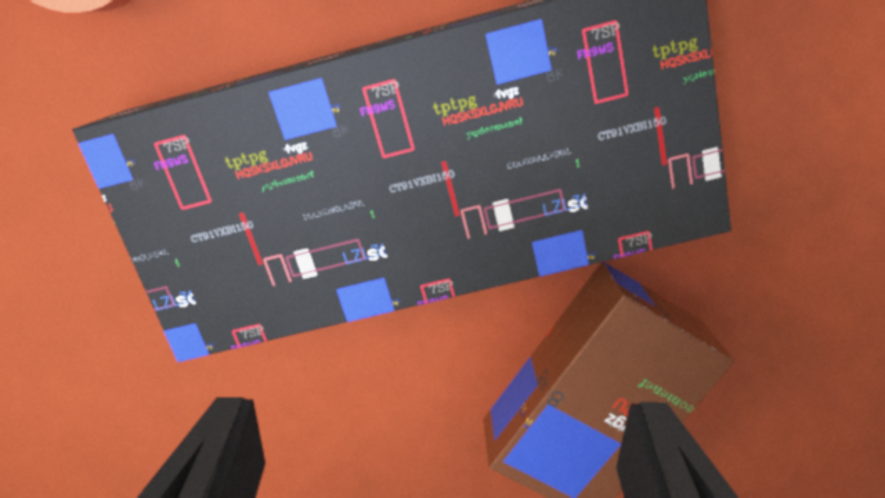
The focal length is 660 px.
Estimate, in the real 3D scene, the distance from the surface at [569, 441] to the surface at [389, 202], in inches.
6
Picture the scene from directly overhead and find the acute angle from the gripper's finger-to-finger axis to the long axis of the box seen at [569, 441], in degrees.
59
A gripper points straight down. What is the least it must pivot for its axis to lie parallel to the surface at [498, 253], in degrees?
90
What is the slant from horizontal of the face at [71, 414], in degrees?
0
